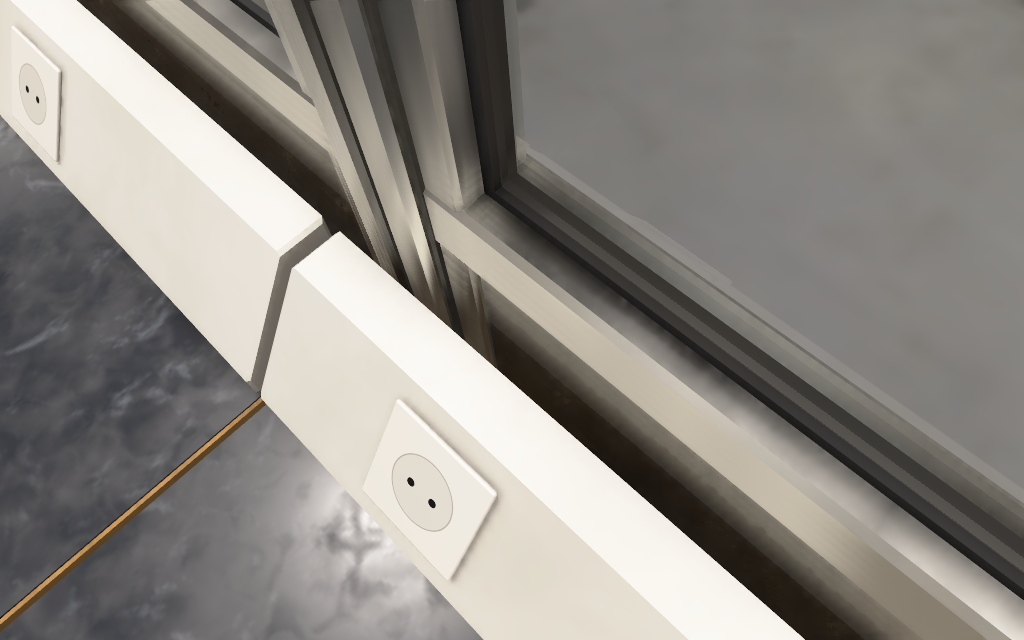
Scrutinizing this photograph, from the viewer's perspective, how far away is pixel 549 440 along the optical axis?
1.292 ft

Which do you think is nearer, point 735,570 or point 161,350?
point 735,570

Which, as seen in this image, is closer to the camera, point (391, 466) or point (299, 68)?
point (299, 68)

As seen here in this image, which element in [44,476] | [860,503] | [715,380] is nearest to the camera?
[860,503]

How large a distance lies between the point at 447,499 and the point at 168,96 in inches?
14.65

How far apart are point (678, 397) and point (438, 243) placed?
0.169 m

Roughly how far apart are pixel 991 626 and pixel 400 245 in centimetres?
33.5

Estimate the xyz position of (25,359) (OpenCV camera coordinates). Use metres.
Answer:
(-0.389, 0.032, 0.571)

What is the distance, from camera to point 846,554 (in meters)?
0.291

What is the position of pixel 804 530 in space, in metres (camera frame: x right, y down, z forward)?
(0.125, 0.090, 0.305)

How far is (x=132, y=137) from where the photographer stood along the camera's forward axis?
0.540 meters

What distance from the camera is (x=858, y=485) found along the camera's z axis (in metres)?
0.279

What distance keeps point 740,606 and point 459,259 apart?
23.0 cm

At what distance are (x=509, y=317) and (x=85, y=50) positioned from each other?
0.425m

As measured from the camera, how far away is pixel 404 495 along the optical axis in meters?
0.440

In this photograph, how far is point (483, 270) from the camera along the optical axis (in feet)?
1.242

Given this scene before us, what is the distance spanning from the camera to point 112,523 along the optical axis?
0.506 meters

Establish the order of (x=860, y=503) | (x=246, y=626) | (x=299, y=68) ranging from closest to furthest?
(x=860, y=503) → (x=299, y=68) → (x=246, y=626)

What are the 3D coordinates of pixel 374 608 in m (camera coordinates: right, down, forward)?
(-0.090, 0.188, 0.467)

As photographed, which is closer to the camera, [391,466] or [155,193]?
[391,466]

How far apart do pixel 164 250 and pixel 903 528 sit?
52.0 centimetres

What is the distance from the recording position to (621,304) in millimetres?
323

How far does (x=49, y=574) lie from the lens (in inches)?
19.27
